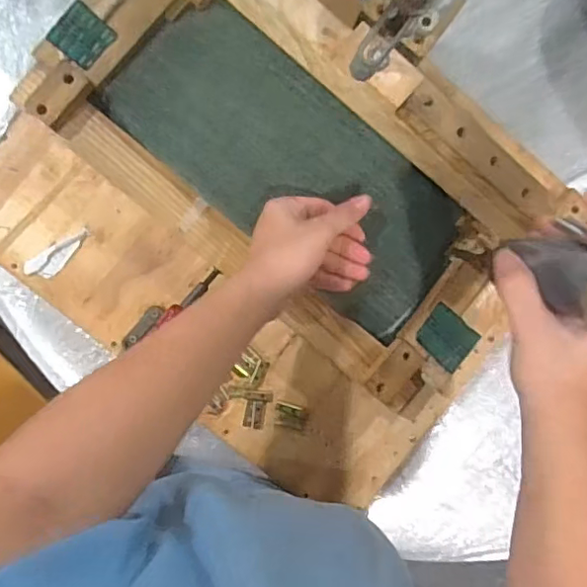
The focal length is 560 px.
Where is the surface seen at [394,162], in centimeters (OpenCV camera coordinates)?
(9.6, -12.4, 54.2)

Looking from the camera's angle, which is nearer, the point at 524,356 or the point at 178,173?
the point at 524,356

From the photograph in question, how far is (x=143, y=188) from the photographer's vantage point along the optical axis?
0.54 meters

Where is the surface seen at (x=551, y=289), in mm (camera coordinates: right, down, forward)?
(168, -3, 372)

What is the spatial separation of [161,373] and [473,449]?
40.8 centimetres

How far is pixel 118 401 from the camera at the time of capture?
1.128 feet

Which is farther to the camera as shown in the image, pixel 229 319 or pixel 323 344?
pixel 323 344

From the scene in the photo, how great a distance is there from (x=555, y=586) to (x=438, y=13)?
452 millimetres

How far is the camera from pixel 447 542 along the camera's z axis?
0.63 m

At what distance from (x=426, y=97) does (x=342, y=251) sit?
0.478 ft

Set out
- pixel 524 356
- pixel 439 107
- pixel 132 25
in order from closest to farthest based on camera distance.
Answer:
1. pixel 524 356
2. pixel 439 107
3. pixel 132 25

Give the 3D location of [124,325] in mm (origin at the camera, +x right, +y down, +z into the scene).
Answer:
(-177, 34, 574)

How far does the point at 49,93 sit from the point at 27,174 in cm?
10.1

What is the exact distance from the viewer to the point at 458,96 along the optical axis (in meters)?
0.56

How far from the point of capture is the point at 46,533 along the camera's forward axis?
0.26m

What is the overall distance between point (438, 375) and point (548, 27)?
15.80 inches

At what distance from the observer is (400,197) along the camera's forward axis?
1.787 ft

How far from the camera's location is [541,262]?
376 millimetres

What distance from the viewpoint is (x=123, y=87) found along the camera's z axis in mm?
526

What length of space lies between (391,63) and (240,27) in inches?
6.16

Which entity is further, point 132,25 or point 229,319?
point 132,25

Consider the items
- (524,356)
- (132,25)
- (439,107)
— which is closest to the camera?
(524,356)

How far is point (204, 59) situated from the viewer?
0.53 m
